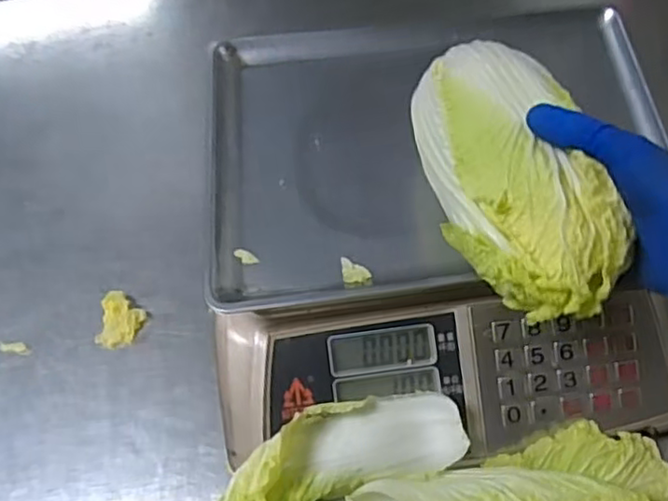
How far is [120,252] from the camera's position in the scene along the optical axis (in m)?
0.62

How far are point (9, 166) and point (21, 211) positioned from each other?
5.8cm

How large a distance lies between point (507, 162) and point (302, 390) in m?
0.21

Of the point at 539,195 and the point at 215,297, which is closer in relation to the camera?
the point at 539,195

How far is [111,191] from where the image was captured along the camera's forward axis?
656 mm

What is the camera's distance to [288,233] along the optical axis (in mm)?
469

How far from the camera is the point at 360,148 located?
50.5cm

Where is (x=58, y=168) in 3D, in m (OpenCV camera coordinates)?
(-0.253, -0.076, 0.683)

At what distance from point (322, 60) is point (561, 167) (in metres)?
0.28

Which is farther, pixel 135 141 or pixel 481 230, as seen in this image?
pixel 135 141

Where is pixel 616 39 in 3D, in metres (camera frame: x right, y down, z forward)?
(0.232, -0.174, 0.513)

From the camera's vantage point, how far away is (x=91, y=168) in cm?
67.6

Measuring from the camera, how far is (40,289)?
0.61 metres

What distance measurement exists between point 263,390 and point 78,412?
0.17m

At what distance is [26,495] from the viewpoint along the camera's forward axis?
1.698 ft

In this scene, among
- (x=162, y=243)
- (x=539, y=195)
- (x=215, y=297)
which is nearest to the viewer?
(x=539, y=195)

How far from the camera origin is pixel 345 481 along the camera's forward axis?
17.57 inches

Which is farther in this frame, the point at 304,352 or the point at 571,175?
the point at 304,352

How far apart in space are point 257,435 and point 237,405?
2.4cm

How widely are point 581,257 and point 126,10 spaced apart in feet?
2.10

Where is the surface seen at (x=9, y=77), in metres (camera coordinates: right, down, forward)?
(-0.325, -0.176, 0.757)

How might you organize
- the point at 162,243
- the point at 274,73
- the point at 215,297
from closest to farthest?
the point at 215,297 → the point at 274,73 → the point at 162,243

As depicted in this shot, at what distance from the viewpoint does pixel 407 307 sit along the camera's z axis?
1.492 feet
